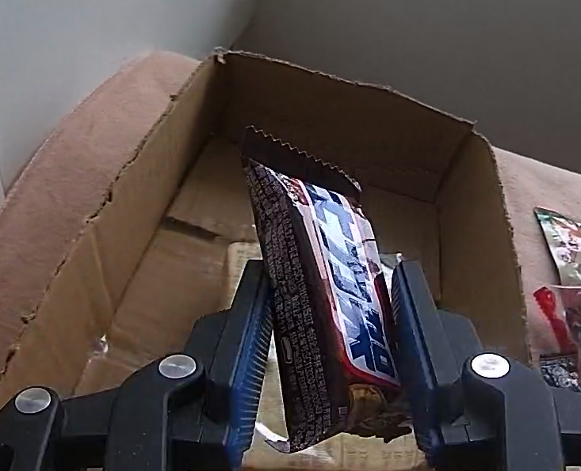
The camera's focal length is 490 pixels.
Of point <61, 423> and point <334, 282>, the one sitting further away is point <334, 282>.
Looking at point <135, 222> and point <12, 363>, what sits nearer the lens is point <12, 363>.
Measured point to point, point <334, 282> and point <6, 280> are 16 cm apart.
